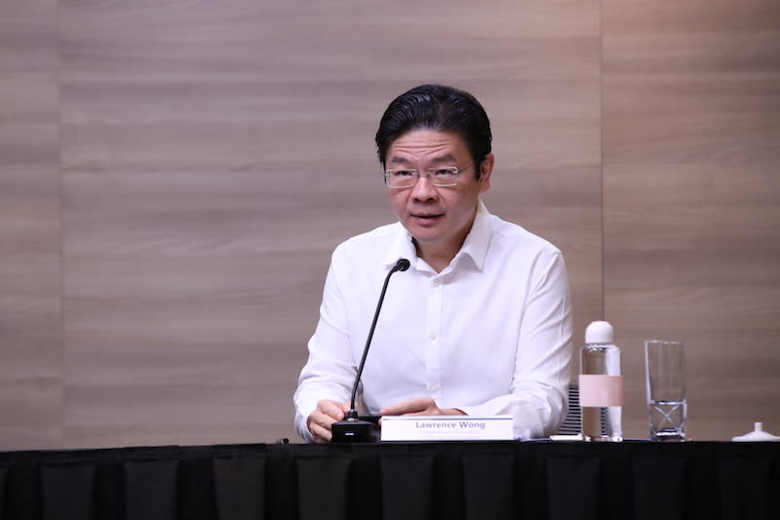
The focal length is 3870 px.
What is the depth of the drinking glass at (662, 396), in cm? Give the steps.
Opposite edges: (664, 340), (668, 440)
Real span across the line of sight ≈ 14.7 cm
Apparent span = √((668 - 664)² + (440 - 340)²) = 100 px
Depth = focal length × real span / apparent span = 3870 × 14.7 / 100 = 568.9 cm
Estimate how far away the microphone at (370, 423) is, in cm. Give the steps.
Opposite edges: (395, 262), (360, 442)
Real span across the line of sight ≈ 26.5 cm
Apparent span = √((395 - 360)² + (442 - 262)²) = 183 px
Depth = focal length × real span / apparent span = 3870 × 26.5 / 183 = 560.4 cm
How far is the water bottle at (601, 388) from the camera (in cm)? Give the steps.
Opposite edges: (601, 320), (600, 441)
Real span across the line of sight ≈ 17.6 cm
Apparent span = √((601 - 600)² + (441 - 320)²) = 121 px
Depth = focal length × real span / apparent span = 3870 × 17.6 / 121 = 562.9 cm
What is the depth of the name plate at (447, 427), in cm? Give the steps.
Opposite edges: (380, 428), (514, 428)
Real span across the line of sight ≈ 19.3 cm
Apparent span = 514 - 380 = 134 px
Depth = focal length × real span / apparent span = 3870 × 19.3 / 134 = 557.4 cm
